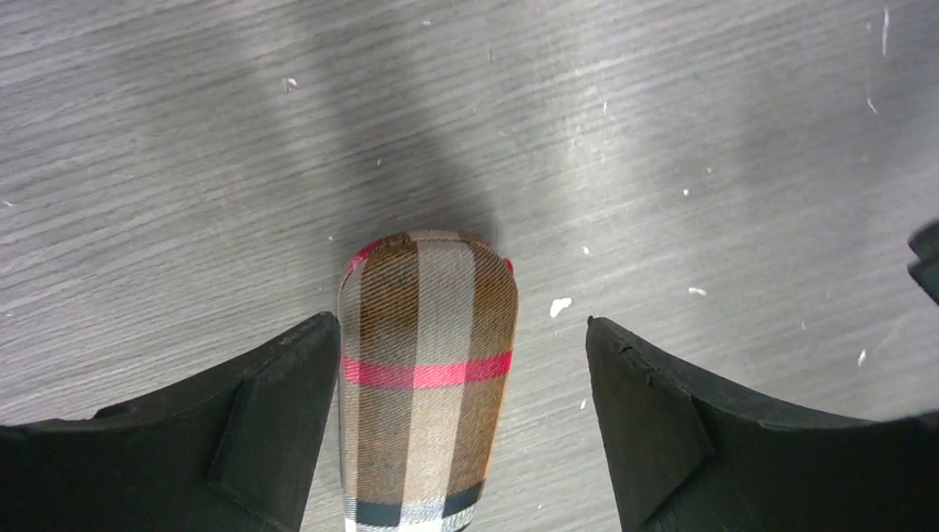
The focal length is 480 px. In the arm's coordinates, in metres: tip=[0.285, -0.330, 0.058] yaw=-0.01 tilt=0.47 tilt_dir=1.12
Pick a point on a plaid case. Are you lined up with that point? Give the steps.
Plaid case: pixel (429, 293)
Spot straight below the gripper: (458, 319)
Gap right in the picture ≈ -0.008 m
Gap up in the picture ≈ 0.010 m
Picture right, in the arm's axes = (cos(yaw), sin(yaw)) = (cos(-0.01), sin(-0.01)) = (1.000, -0.010)
Picture up, in the arm's axes = (-sin(yaw), cos(yaw)) = (0.010, 1.000)
Move = gap right × picture right + gap up × picture up = -0.008 × (1.000, -0.010) + 0.010 × (0.010, 1.000) = (-0.008, 0.010) m
Target = tip + move = (0.285, -0.330) + (-0.008, 0.010) = (0.277, -0.320) m
Distance to move = √((-0.008)² + 0.010²) = 0.013 m
Lined up (within 0.02 m)? 0.013 < 0.02, so yes
